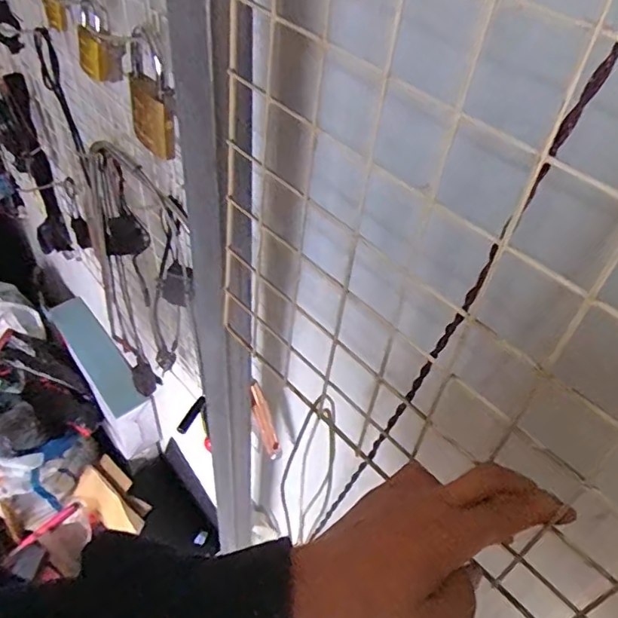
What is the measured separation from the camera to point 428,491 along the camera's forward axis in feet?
1.060

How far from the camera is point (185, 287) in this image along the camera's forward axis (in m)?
0.623

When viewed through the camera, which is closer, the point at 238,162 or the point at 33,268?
the point at 238,162

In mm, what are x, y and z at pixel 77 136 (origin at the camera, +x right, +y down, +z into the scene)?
(-332, -248, 785)

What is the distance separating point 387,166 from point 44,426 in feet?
3.805

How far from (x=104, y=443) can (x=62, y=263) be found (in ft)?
1.745

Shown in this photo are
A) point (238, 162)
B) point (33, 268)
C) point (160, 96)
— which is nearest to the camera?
point (238, 162)

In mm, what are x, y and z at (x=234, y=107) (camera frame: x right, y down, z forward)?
(-51, -137, 371)

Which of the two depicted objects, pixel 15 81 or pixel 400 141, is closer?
pixel 400 141

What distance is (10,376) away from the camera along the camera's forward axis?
1.315 meters

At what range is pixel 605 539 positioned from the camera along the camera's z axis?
39.2 centimetres

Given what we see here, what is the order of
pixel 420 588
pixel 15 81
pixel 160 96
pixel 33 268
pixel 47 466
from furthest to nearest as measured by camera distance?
pixel 33 268 > pixel 47 466 > pixel 15 81 > pixel 160 96 > pixel 420 588

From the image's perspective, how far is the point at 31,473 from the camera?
119.9 centimetres

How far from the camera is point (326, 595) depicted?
0.940 ft

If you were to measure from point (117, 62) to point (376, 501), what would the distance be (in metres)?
0.457

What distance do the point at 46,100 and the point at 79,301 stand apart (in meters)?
0.659

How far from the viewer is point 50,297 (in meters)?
1.605

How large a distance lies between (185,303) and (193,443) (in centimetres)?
76.8

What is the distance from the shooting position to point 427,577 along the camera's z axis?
28.9cm

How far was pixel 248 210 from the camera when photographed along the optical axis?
432 mm

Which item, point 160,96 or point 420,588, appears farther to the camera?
point 160,96

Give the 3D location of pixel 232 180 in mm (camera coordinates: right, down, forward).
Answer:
(-57, -95, 407)

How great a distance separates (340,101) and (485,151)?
0.374ft
